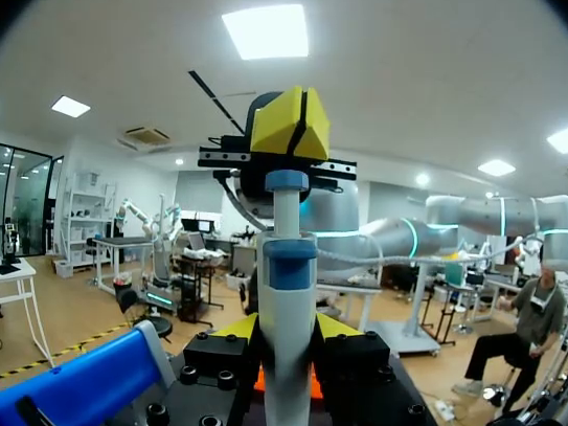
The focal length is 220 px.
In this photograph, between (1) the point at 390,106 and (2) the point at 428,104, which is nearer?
(2) the point at 428,104

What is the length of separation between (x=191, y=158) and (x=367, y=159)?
370.6cm

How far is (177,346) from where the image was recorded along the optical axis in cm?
157.5

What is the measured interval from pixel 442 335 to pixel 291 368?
3.166 meters

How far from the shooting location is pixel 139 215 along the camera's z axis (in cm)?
231.2

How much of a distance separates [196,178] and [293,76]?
460.0 centimetres

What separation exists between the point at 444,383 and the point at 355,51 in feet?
9.498

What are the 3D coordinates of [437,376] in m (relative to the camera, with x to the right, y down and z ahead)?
(1.382, 1.409, 1.203)

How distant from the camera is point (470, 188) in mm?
4012

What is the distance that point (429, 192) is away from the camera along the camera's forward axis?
5.079 metres

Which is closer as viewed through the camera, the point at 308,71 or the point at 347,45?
the point at 347,45

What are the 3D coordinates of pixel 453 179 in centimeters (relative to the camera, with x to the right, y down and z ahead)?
(367.4, -82.0, 378.0)

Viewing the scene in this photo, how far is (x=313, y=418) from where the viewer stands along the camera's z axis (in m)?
0.321

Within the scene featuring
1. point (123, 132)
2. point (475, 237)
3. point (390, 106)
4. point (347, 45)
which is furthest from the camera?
point (475, 237)

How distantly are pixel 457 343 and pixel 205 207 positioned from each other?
234.78 inches

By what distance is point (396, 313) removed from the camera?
9.667 ft

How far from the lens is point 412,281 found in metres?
3.976

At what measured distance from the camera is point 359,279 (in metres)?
1.794

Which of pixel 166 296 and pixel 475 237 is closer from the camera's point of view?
pixel 166 296

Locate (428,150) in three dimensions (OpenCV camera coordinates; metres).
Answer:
(2.336, -1.076, 2.975)

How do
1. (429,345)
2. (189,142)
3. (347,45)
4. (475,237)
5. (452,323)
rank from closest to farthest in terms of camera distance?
(347,45), (429,345), (452,323), (189,142), (475,237)

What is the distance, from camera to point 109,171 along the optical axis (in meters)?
3.616

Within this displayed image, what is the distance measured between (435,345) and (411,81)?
267.2 cm
